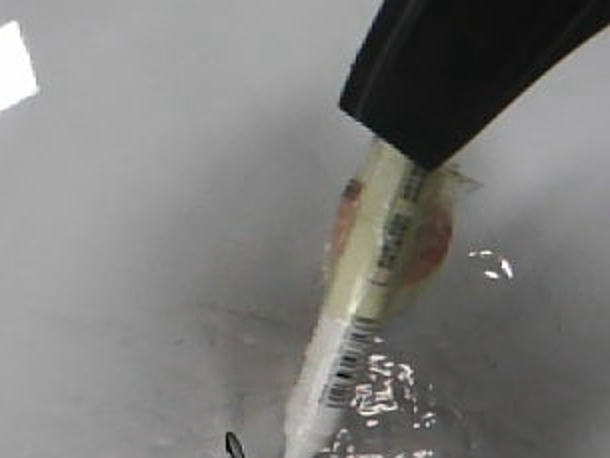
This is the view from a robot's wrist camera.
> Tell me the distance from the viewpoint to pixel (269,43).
31.8 cm
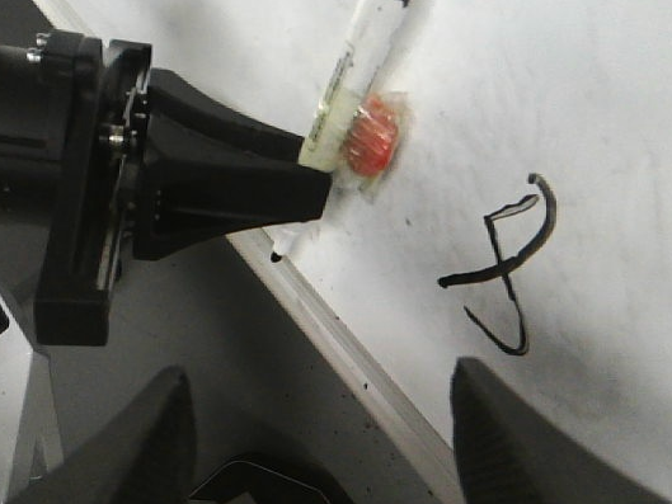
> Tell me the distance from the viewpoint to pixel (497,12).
20.5 cm
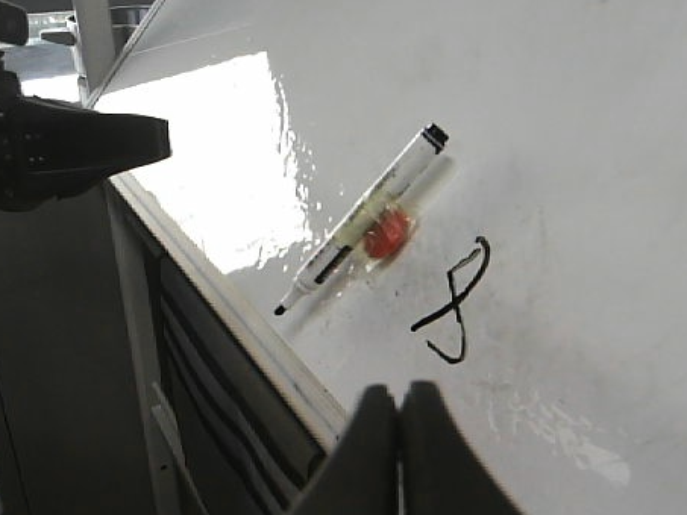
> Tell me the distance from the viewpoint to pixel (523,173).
36.9 cm
